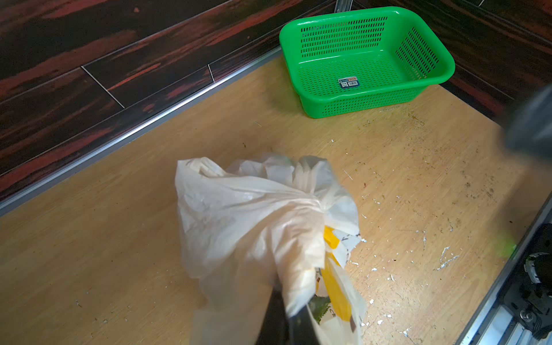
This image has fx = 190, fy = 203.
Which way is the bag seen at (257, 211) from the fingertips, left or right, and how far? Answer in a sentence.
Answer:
Taken left-right from the claw, the bag seen at (257, 211) is located 1.4 centimeters to the left.
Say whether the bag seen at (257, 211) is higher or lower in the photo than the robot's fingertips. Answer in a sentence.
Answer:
In the photo, the bag seen at (257, 211) appears higher than the robot's fingertips.
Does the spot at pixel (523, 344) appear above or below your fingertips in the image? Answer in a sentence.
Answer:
The spot at pixel (523, 344) appears below the fingertips in the image.
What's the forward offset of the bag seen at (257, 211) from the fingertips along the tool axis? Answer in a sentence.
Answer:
Along the gripper's pointing direction, the bag seen at (257, 211) lies ahead of the fingertips by 2.6 centimeters.
